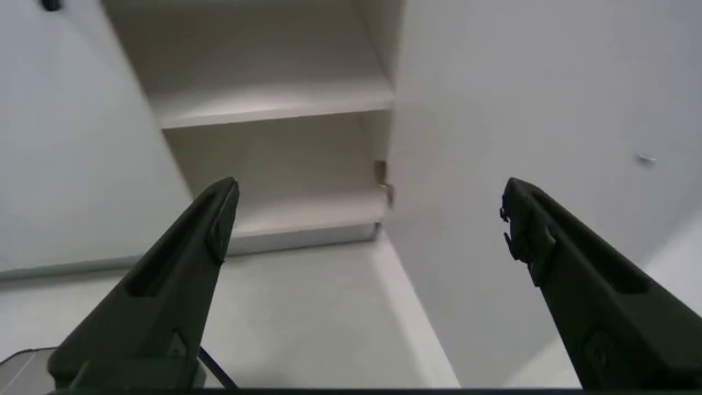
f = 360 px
Camera distance of the point at 77,188, in centimeters?
Answer:
I'd say 58.1 cm.
Camera distance of the point at 224,291, in centimeters?
Answer:
I'd say 77.4 cm.
Camera distance of the point at 665,132, in centimeters?
Answer:
I'd say 18.7 cm.
Camera distance of the point at 667,314, in centimeters?
Answer:
I'd say 6.8 cm.
Camera distance of the point at 499,305, in centimeters?
Answer:
I'd say 38.1 cm.
Camera distance of the point at 679,54, in centimeters?
Answer:
I'd say 17.4 cm.
Could you work out the distance between the point at 679,54 and the point at 298,47, in centimeters?
Answer:
Roughly 61.3 cm.
What depth does the camera see the point at 298,47 at, in centimeters?
Answer:
It's about 68.7 cm away.
